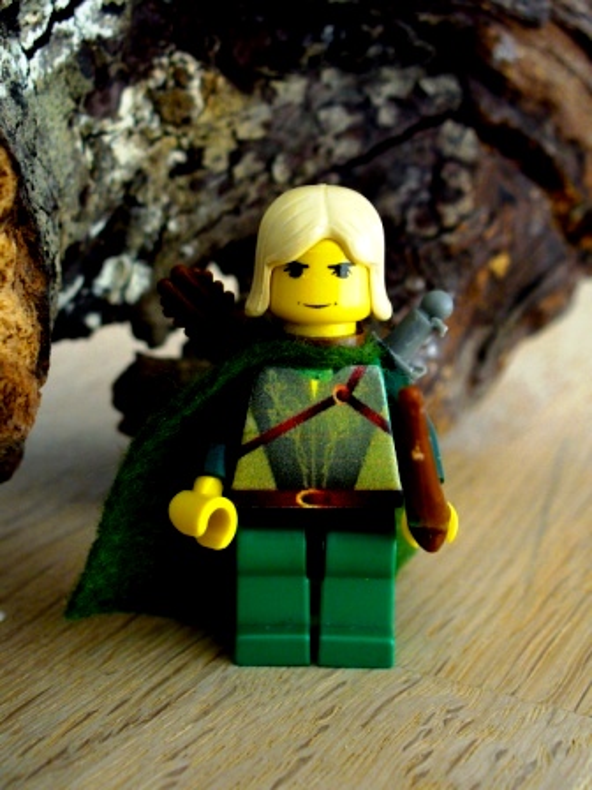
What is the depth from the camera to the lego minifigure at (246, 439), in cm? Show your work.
Opposite edges: (354, 189), (144, 612)
Real size across the line of sight ≈ 4.5 cm
Apparent size = √((354 − 144)² + (612 − 189)²) = 472 px
Focal length ≈ 1090 px
Distance from the camera = focal length × real size ÷ apparent size = 1090 × 4.5 ÷ 472 = 10.4 cm
